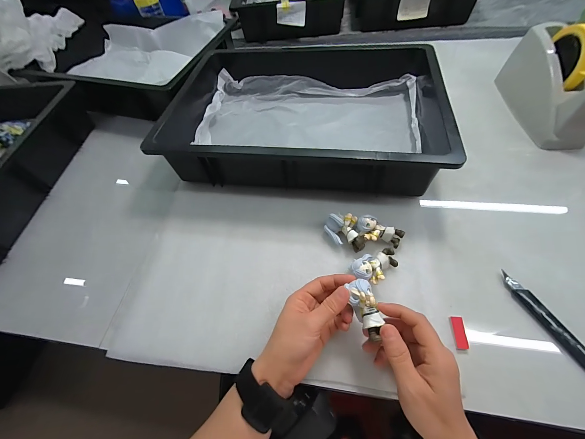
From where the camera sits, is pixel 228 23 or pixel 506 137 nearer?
pixel 506 137

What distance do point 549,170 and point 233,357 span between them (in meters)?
0.55

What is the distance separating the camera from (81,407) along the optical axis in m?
1.20

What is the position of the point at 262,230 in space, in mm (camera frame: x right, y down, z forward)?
(-48, 17, 398)

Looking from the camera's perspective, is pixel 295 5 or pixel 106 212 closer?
pixel 106 212

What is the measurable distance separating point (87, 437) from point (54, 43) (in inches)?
64.75

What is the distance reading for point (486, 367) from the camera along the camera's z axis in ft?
0.89

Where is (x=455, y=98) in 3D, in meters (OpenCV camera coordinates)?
(0.362, -0.268, 0.552)

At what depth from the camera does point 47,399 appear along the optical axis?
3.590 feet

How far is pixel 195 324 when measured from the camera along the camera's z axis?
12.86 inches

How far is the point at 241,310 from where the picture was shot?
1.076ft

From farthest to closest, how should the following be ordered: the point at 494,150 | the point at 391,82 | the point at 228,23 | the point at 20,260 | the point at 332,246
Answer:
1. the point at 228,23
2. the point at 391,82
3. the point at 494,150
4. the point at 20,260
5. the point at 332,246

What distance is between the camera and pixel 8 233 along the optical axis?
40.7cm

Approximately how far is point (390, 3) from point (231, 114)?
50.6 cm

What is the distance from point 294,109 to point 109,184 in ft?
1.28

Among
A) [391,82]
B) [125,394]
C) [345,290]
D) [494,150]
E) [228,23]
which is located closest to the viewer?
[345,290]

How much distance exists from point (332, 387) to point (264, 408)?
0.08m

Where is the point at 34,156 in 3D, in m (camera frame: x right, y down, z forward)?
(-0.441, -0.108, 0.426)

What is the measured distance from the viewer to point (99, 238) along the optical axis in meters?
0.41

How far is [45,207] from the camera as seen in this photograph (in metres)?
0.46

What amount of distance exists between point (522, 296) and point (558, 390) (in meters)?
0.09

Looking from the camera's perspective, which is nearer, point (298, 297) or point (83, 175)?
point (298, 297)

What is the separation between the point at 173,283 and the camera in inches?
14.19
